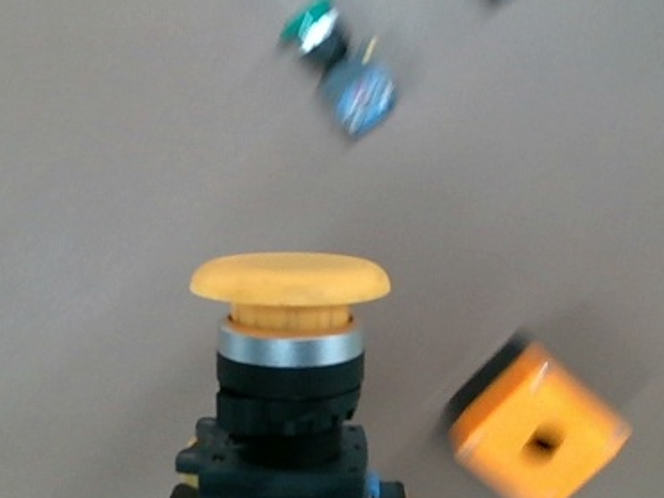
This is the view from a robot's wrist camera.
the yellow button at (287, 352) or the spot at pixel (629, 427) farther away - the spot at pixel (629, 427)
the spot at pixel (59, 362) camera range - 493 mm
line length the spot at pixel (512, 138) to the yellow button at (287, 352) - 347 mm
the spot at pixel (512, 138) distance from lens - 448 mm
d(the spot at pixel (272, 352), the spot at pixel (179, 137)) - 340 mm
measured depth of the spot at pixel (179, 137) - 452 mm
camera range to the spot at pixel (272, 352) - 137 mm
